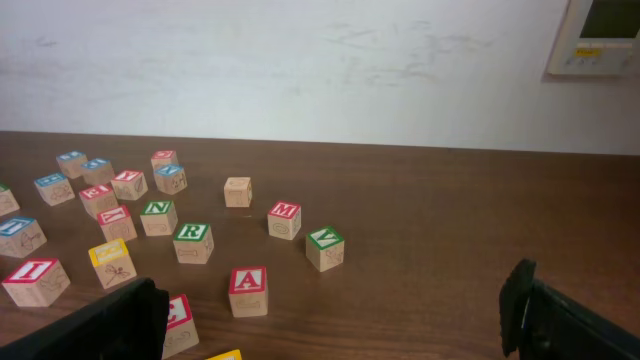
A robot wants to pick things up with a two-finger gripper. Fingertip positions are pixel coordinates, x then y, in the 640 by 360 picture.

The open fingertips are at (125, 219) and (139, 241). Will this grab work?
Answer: No

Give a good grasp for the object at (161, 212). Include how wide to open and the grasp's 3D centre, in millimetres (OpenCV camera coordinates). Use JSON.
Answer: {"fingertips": [[153, 243], [182, 207]], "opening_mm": 71, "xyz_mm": [-178, 54, 389]}

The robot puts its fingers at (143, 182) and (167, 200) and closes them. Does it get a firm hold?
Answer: No

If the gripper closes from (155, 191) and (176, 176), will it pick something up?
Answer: Yes

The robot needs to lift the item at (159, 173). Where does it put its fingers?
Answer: [[150, 195], [195, 175]]

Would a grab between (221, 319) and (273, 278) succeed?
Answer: Yes

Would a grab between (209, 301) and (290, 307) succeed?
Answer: Yes

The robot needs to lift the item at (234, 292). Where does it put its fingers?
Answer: [[221, 299], [279, 297]]

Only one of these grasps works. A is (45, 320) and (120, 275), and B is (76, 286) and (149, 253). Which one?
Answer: B

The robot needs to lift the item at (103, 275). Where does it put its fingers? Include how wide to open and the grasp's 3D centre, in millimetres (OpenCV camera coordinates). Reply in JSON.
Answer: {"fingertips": [[86, 281], [142, 258]], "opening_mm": 51, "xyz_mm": [-202, 91, 324]}

